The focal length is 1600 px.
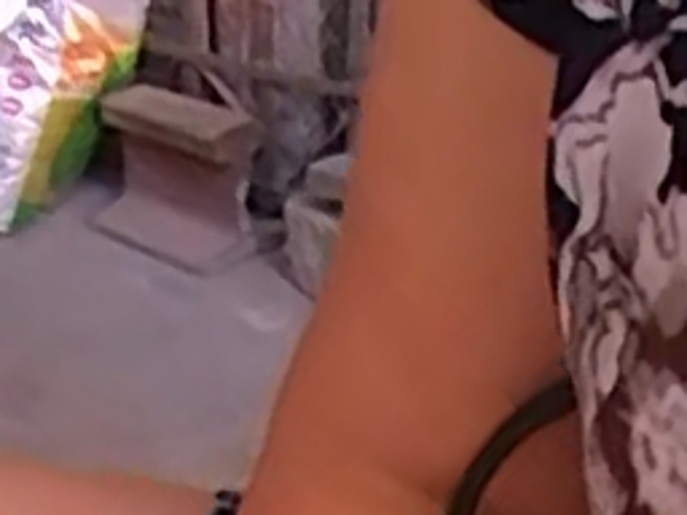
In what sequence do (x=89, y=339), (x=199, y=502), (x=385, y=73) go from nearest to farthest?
1. (x=385, y=73)
2. (x=199, y=502)
3. (x=89, y=339)

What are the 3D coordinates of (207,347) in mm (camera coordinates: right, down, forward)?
(-127, 84, 1502)

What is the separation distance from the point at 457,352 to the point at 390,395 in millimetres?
18

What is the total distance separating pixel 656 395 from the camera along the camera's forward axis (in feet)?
0.71

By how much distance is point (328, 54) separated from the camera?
161.4 cm

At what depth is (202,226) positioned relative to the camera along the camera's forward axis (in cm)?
166.9

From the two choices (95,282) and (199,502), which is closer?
(199,502)

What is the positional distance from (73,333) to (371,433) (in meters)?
1.23

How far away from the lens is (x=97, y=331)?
1534 millimetres

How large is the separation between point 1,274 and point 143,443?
0.34 meters

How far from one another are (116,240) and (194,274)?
13.0 centimetres

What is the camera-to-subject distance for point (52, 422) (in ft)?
4.61

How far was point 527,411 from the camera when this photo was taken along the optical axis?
0.32 metres

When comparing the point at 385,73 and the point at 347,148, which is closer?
the point at 385,73

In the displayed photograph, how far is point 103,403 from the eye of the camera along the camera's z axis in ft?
4.69

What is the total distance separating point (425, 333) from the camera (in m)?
0.32

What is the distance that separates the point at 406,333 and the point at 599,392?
94 mm

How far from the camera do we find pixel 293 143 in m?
1.65

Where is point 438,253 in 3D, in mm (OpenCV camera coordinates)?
(18, -1, 315)

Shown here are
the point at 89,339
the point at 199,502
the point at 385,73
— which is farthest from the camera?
the point at 89,339

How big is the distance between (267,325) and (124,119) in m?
0.30

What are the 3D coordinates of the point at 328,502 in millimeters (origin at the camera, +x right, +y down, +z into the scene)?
(-3, 50, 334)

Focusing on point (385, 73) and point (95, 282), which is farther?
point (95, 282)
